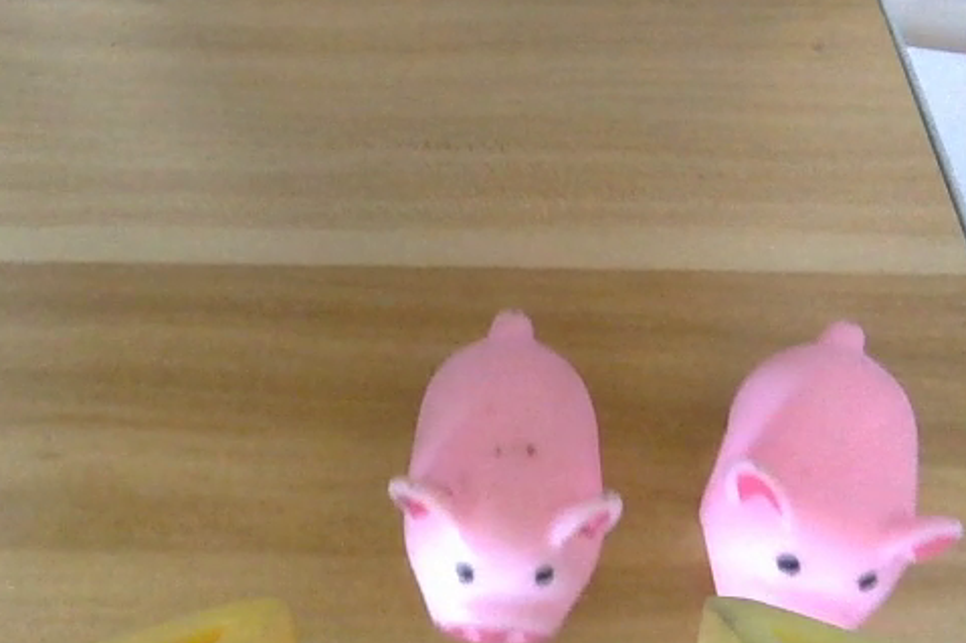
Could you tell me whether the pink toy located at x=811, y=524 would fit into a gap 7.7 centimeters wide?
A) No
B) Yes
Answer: B) Yes
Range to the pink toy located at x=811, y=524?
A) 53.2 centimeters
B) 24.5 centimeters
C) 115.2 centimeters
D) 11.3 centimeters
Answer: D) 11.3 centimeters
